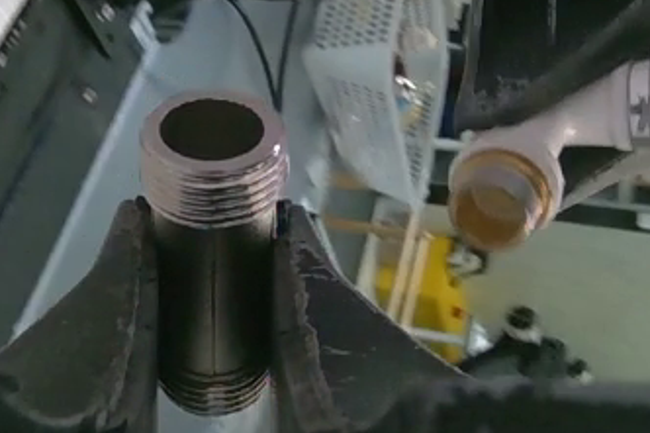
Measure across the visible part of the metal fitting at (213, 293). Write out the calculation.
Actual size ≈ 4.7 cm
Opposite edges: (213, 93), (213, 414)
Size in the image = 414 - 93 = 321 px
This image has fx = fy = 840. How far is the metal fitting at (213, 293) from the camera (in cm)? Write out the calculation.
Distance from the camera = focal length * actual size / size in the image = 840 * 4.7 / 321 = 12.3 cm
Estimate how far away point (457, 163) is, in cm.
22.2
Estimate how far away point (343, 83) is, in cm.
92.3
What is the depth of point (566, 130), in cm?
23.5
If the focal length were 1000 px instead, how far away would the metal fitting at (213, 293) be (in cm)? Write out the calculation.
Distance from the camera = focal length * actual size / size in the image = 1000 * 4.7 / 321 = 14.6 cm
